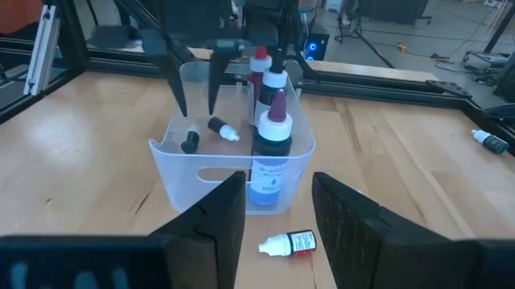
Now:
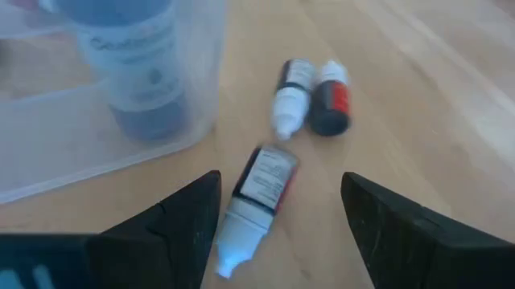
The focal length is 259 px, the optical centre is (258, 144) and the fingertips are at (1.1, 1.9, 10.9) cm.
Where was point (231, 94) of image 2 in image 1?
[301, 195]
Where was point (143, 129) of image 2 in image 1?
[260, 201]
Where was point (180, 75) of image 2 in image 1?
[282, 183]
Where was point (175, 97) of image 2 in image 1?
[277, 191]
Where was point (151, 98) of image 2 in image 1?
[268, 189]
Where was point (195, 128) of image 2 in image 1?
[280, 206]
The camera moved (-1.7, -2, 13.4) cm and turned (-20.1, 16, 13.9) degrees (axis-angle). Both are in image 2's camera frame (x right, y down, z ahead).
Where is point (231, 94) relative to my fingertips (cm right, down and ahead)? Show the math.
Match in image 1: (301, 195)
Lens distortion: small
With the camera's turn undone = (301, 195) rotated by (20.1, -16, -13.9) degrees = (228, 101)
Parallax in y = 101 - 94 = 7 px, too small to triangulate
Depth ~ 14.5 cm
Right of the camera = (x - centre x) * depth / focal length = (231 - 258) * 14.5 / 259 = -1.5 cm
Down from the camera = (y - centre y) * depth / focal length = (94 - 144) * 14.5 / 259 = -2.8 cm
From the fingertips = (right, down, depth) - fingertips = (-1.5, -2.8, 14.5) - (1.1, 1.9, 10.9) = (-2.6, -4.7, 3.6) cm
Between the fingers? no
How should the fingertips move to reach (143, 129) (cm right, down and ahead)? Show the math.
Match in image 1: (260, 201)
Lens distortion: small
With the camera's turn undone = (260, 201) rotated by (20.1, -16, -13.9) degrees = (189, 117)
Parallax in x = 189 - 143 = 46 px
Pixels from centre = 189 - 258 = -69 px
Depth = (focal length * move right - pixels from centre * move ahead) / parallax = (259 * (-1.7) - (-69) * 13.4) / 46 = (-440.3 - (-924.6)) / 46 = 484.3 / 46 = 10.5 cm
Right of the camera = (x - centre x) * depth / focal length = (143 - 258) * 10.5 / 259 = -4.7 cm
Down from the camera = (y - centre y) * depth / focal length = (129 - 144) * 10.5 / 259 = -0.6 cm
From the fingertips = (right, down, depth) - fingertips = (-4.7, -0.6, 10.5) - (1.1, 1.9, 10.9) = (-5.8, -2.5, -0.4) cm
Between the fingers? no
